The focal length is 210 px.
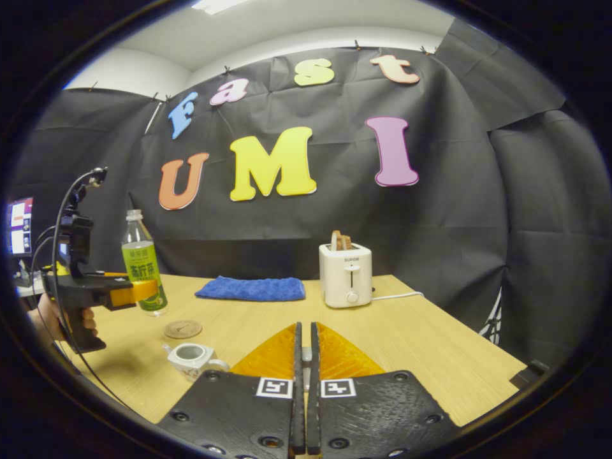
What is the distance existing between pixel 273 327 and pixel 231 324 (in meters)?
0.098

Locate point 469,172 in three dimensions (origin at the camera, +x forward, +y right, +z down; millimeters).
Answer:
(514, 571, -234)

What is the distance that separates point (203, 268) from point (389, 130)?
95.5 centimetres

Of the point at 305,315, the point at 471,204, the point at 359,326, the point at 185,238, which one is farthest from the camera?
the point at 185,238

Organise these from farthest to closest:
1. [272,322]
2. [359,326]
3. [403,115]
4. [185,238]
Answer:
[185,238] → [403,115] → [272,322] → [359,326]

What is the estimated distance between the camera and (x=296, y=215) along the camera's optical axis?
720 millimetres

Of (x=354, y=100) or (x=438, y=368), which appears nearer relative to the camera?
(x=438, y=368)

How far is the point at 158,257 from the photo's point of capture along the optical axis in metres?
0.827

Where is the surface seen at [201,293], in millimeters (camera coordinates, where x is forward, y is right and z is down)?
(549, -329, 226)

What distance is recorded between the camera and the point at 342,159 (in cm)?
67.1

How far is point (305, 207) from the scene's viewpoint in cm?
71.3

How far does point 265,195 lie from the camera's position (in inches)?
29.57

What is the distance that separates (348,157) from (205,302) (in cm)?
70.9

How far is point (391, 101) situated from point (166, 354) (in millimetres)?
1085

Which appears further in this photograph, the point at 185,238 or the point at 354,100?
the point at 185,238

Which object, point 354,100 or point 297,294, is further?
point 354,100

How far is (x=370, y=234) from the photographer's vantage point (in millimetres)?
668

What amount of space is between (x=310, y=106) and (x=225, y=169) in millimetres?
478

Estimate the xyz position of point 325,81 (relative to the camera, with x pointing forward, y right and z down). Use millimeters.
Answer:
(705, 85, -790)

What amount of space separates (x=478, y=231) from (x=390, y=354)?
1.860 ft

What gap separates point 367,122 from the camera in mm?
612

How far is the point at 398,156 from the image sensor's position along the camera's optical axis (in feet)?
1.944

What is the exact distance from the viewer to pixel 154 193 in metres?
0.838
